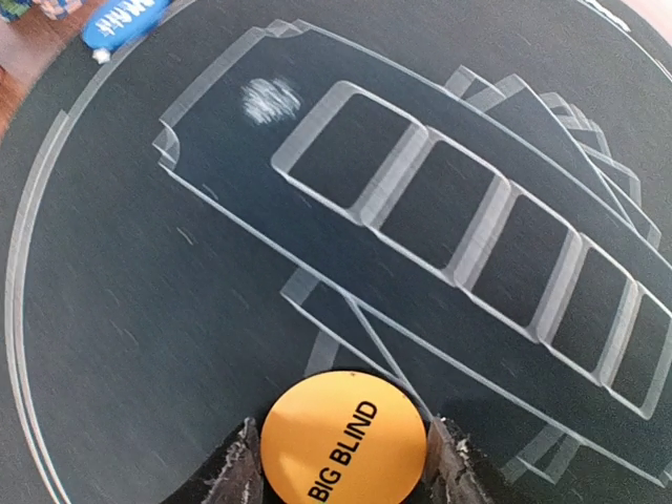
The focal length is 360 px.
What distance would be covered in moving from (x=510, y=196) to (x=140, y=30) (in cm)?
18.1

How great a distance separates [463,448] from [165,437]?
0.290 ft

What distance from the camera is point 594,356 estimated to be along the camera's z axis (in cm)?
10.4

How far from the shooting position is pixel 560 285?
10.9cm

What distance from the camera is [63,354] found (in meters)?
0.10

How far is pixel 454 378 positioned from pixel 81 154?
16.2 cm

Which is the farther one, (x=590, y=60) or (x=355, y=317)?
(x=590, y=60)

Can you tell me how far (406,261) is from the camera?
110mm

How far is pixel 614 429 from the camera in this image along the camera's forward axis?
9.6cm

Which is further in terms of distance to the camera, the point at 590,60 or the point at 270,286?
the point at 590,60

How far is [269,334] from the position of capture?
0.338 feet

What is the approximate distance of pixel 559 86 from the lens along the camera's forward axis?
13.2cm

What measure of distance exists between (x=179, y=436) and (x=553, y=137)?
0.580ft

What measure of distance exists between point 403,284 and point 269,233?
45mm

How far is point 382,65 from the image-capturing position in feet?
0.42

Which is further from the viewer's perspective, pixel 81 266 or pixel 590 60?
pixel 590 60

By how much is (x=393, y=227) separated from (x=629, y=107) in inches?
5.96

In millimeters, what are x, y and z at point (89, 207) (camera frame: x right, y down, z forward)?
(-94, -16, 110)

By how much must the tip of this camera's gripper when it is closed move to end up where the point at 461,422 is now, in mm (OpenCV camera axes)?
(36, -1, 6)

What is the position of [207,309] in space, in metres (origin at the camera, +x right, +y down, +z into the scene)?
(-0.041, 0.018, 0.104)

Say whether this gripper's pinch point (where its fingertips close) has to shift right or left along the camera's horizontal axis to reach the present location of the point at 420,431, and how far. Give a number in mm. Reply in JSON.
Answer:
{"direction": "right", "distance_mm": 22}

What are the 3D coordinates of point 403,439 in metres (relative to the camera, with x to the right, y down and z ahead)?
(0.018, 0.056, 0.094)

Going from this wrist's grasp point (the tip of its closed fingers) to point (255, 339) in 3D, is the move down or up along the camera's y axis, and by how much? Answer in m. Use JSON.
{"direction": "up", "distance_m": 0.028}

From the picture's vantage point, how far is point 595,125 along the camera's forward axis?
0.13 m

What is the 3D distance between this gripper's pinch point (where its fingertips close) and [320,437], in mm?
8
